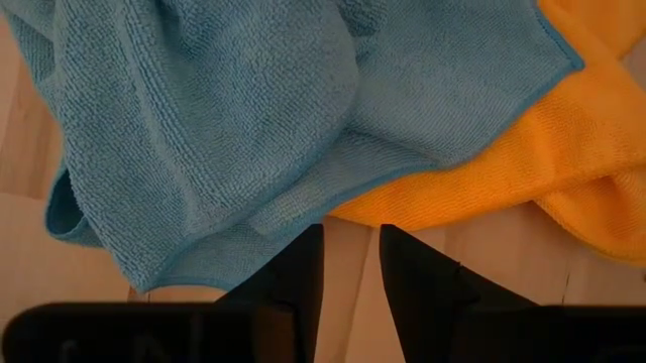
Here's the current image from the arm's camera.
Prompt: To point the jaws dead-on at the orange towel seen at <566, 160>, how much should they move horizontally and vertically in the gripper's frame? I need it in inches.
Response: Right 5.0 in, up 0.2 in

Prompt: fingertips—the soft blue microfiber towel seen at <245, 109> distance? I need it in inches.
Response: About 2.6 in

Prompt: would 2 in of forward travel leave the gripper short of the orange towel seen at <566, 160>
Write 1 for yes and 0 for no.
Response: 1

